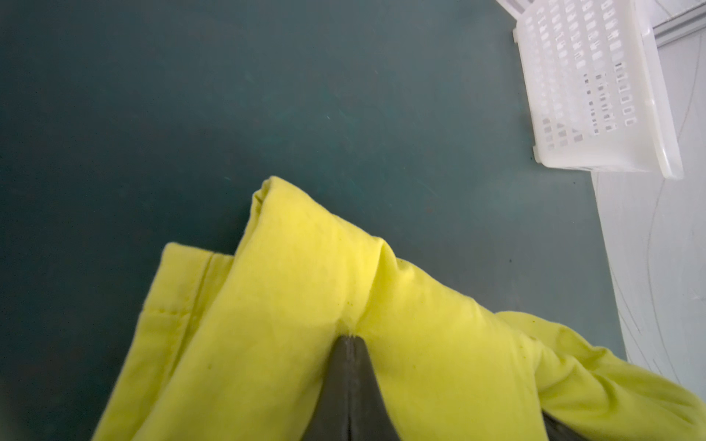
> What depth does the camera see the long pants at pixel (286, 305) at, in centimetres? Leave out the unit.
8.9
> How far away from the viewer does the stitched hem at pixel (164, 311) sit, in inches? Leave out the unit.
3.1
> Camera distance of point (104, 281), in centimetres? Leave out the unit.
7.8
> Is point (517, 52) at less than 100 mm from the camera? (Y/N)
N.
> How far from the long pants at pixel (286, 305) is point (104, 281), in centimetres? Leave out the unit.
5.7
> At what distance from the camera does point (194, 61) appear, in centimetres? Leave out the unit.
9.8
